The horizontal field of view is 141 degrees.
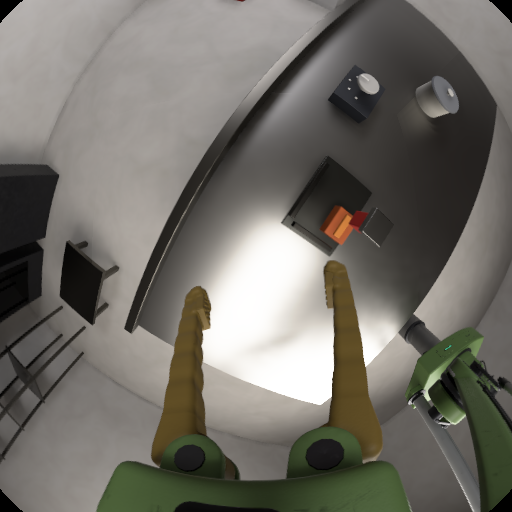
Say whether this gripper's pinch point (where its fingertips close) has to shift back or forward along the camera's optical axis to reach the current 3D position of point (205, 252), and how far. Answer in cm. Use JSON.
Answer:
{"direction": "forward", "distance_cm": 33.4}

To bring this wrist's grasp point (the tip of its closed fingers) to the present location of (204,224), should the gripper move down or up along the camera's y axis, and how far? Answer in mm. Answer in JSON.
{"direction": "up", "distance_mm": 102}

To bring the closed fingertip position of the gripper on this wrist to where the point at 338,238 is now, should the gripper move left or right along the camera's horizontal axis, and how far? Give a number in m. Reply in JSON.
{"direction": "right", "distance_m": 0.175}

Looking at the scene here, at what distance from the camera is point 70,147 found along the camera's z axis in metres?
1.16

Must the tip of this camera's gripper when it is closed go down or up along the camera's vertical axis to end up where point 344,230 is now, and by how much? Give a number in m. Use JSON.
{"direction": "up", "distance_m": 0.082}

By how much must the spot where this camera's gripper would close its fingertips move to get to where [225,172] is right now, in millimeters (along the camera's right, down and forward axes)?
(-78, -219, 281)

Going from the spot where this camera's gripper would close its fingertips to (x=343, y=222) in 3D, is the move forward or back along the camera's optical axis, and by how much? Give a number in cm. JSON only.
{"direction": "forward", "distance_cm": 25.4}

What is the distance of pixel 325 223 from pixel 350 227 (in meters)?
0.06

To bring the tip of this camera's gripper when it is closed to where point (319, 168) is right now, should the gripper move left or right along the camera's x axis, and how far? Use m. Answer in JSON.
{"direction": "right", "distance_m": 0.136}

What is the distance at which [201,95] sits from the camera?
3.677ft

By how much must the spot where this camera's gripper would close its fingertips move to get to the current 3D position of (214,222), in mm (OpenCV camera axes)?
(-107, -106, 314)

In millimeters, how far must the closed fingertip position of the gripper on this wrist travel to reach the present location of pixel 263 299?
381

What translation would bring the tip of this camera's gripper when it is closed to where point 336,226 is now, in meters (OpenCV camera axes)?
(0.170, -0.091, 0.265)

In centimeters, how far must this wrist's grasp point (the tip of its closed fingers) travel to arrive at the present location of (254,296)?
37.7

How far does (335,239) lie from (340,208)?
0.07 m

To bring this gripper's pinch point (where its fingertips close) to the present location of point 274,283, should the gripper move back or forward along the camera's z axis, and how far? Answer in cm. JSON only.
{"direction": "forward", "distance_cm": 35.8}

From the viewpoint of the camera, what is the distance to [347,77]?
33.5cm

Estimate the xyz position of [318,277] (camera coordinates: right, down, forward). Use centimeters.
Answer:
(16.3, 5.6, 52.5)

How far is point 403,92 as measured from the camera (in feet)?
1.21
